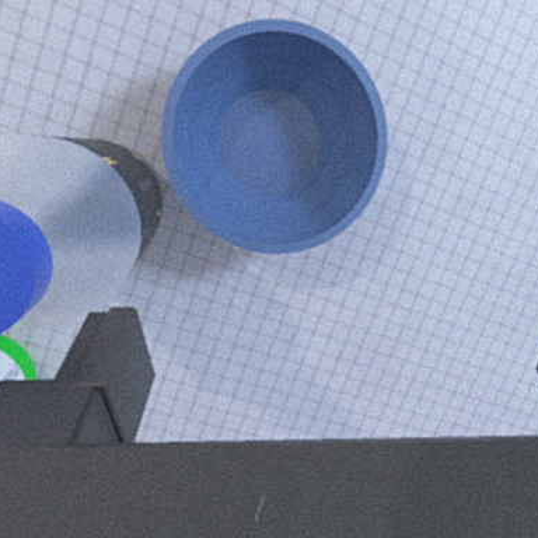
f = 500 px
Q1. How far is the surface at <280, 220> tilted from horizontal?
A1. ~57 deg

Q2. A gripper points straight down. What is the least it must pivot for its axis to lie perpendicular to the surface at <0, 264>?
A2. ~0 deg

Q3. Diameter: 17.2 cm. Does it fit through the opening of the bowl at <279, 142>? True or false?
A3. false

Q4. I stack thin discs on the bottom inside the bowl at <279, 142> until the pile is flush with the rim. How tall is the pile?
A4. ~3.5 cm

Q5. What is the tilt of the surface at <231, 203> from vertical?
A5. ~36 deg

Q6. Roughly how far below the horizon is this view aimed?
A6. ~75 deg

